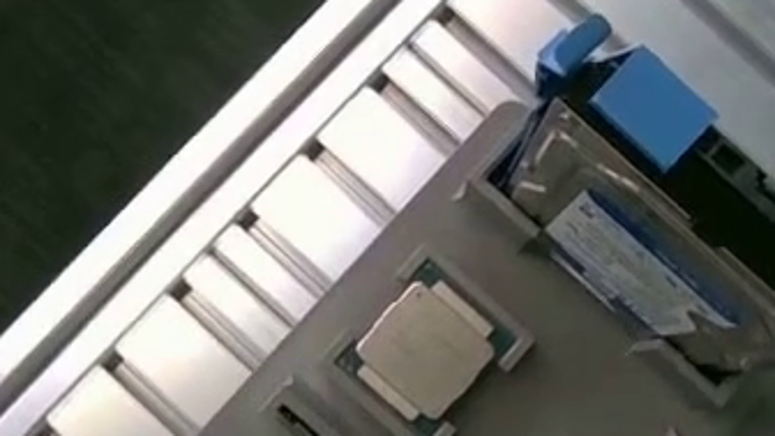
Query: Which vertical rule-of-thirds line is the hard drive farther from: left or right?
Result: left
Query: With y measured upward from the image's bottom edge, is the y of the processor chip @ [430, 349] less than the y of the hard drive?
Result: yes
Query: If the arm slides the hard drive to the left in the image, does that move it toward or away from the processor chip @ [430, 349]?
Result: toward
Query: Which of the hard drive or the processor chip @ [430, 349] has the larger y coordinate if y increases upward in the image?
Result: the hard drive
